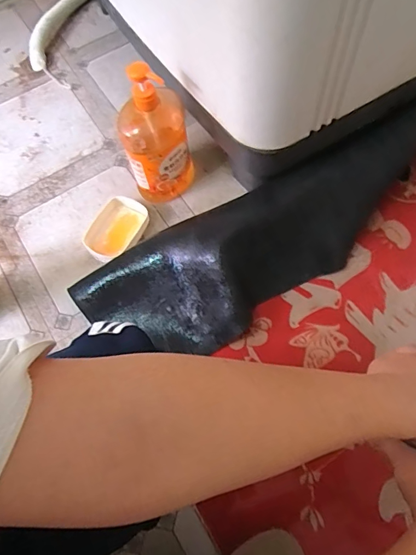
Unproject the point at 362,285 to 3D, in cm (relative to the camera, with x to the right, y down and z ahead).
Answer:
(26.8, 1.5, 74.5)

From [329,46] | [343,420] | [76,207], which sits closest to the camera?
[343,420]

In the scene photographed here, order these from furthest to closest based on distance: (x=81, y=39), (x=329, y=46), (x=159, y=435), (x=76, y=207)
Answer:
(x=81, y=39)
(x=76, y=207)
(x=329, y=46)
(x=159, y=435)

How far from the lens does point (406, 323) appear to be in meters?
0.710

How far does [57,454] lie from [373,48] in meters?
0.594

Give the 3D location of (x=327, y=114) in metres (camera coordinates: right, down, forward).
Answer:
(0.173, -0.237, 0.622)

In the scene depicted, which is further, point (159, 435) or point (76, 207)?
point (76, 207)

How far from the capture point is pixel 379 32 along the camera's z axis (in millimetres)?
533

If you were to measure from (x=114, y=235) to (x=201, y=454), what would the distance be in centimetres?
63.0

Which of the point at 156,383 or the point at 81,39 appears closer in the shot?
the point at 156,383

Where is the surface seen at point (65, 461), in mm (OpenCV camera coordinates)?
(-60, 78, 182)

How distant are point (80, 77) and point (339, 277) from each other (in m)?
0.750

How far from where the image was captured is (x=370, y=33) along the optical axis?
526 millimetres

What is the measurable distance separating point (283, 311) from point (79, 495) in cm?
57.4

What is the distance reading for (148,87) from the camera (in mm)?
639

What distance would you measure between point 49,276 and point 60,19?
0.679 m

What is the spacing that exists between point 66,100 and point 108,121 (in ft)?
0.374

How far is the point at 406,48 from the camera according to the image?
600 millimetres

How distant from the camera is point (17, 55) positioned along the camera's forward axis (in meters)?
1.030

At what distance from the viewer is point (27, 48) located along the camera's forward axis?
102.3 centimetres

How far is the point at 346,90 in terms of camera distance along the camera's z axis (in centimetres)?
59.6

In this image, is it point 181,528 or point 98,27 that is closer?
point 181,528

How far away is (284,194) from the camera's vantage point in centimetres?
70.8
